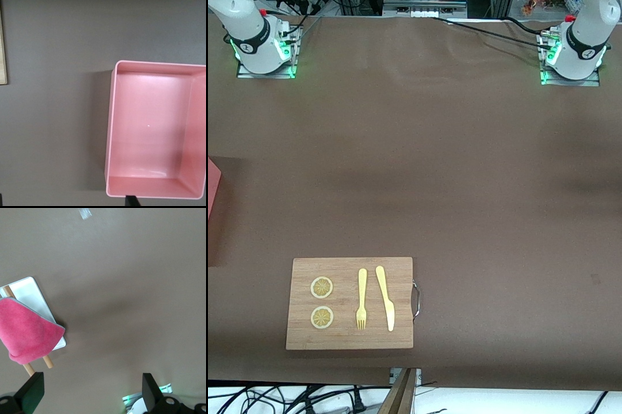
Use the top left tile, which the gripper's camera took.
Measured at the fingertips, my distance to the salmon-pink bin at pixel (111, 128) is 329 mm.
